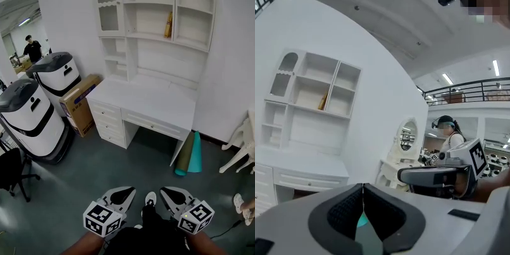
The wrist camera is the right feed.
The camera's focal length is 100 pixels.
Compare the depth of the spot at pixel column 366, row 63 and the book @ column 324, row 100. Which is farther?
spot at pixel column 366, row 63

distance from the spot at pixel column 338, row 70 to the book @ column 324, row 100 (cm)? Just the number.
50.0

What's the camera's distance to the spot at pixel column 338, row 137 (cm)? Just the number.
120.5

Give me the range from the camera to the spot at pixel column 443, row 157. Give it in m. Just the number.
0.207

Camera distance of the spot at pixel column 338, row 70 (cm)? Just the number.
111.1

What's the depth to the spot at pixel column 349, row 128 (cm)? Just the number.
104.6

